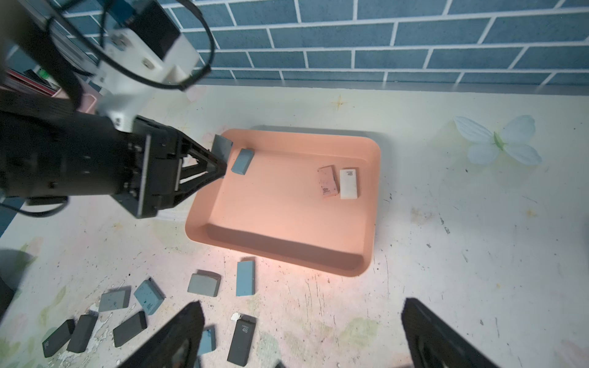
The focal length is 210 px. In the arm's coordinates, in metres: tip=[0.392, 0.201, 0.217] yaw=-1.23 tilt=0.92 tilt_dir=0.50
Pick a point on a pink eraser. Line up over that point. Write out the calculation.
Pink eraser: pixel (326, 171)
Where the gripper would land: (328, 299)
Error right in the picture ≈ 0.007 m
Error up in the picture ≈ 0.177 m
Picture right, in the arm's axes = (cos(yaw), sin(yaw)) = (cos(-1.23), sin(-1.23)) = (0.334, -0.942)
Picture up, in the arm's axes = (-sin(yaw), cos(yaw)) = (0.942, 0.334)
Move = error right × picture right + error up × picture up = 0.007 × (0.334, -0.942) + 0.177 × (0.942, 0.334) = (0.169, 0.053) m
Target = tip + move = (0.392, 0.201) + (0.169, 0.053) = (0.561, 0.254) m
Distance to move = √(0.169² + 0.053²) = 0.177 m
Lined up before the move (within 0.02 m)? 0.177 ≥ 0.02, so no
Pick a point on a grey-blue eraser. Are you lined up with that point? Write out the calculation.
Grey-blue eraser: pixel (246, 154)
Where the gripper would land: (328, 299)
Error right in the picture ≈ -0.136 m
Error up in the picture ≈ 0.223 m
Picture right, in the arm's axes = (cos(yaw), sin(yaw)) = (cos(-1.23), sin(-1.23)) = (0.334, -0.942)
Picture up, in the arm's axes = (-sin(yaw), cos(yaw)) = (0.942, 0.334)
Move = error right × picture right + error up × picture up = -0.136 × (0.334, -0.942) + 0.223 × (0.942, 0.334) = (0.165, 0.203) m
Target = tip + move = (0.392, 0.201) + (0.165, 0.203) = (0.557, 0.404) m
Distance to move = √(0.165² + 0.203²) = 0.262 m
Lined up (within 0.02 m)? 0.262 ≥ 0.02, so no
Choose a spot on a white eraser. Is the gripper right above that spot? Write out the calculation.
White eraser: pixel (348, 190)
Where the gripper would land: (328, 299)
Error right in the picture ≈ 0.040 m
Error up in the picture ≈ 0.142 m
Picture right, in the arm's axes = (cos(yaw), sin(yaw)) = (cos(-1.23), sin(-1.23)) = (0.334, -0.942)
Picture up, in the arm's axes = (-sin(yaw), cos(yaw)) = (0.942, 0.334)
Move = error right × picture right + error up × picture up = 0.040 × (0.334, -0.942) + 0.142 × (0.942, 0.334) = (0.147, 0.010) m
Target = tip + move = (0.392, 0.201) + (0.147, 0.010) = (0.539, 0.211) m
Distance to move = √(0.147² + 0.010²) = 0.147 m
Lined up (within 0.02 m)? 0.147 ≥ 0.02, so no
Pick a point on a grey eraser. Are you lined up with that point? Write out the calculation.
Grey eraser: pixel (203, 284)
Where the gripper would land: (328, 299)
Error right in the picture ≈ -0.183 m
Error up in the picture ≈ 0.016 m
Picture right, in the arm's axes = (cos(yaw), sin(yaw)) = (cos(-1.23), sin(-1.23)) = (0.334, -0.942)
Picture up, in the arm's axes = (-sin(yaw), cos(yaw)) = (0.942, 0.334)
Move = error right × picture right + error up × picture up = -0.183 × (0.334, -0.942) + 0.016 × (0.942, 0.334) = (-0.046, 0.178) m
Target = tip + move = (0.392, 0.201) + (-0.046, 0.178) = (0.346, 0.379) m
Distance to move = √((-0.046)² + 0.178²) = 0.184 m
Lined up (within 0.02 m)? 0.184 ≥ 0.02, so no
